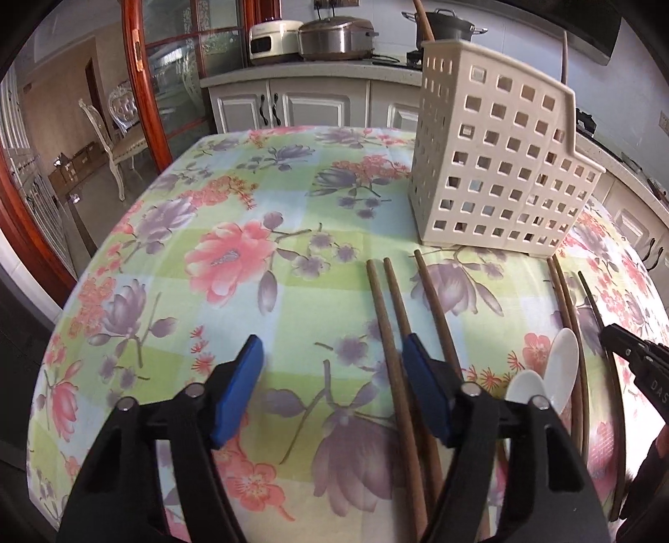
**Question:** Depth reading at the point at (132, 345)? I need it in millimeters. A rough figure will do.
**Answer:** Approx. 135 millimetres

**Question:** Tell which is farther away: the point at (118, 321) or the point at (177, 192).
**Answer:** The point at (177, 192)

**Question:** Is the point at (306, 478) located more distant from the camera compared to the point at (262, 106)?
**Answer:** No

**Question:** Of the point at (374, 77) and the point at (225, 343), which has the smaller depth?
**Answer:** The point at (225, 343)

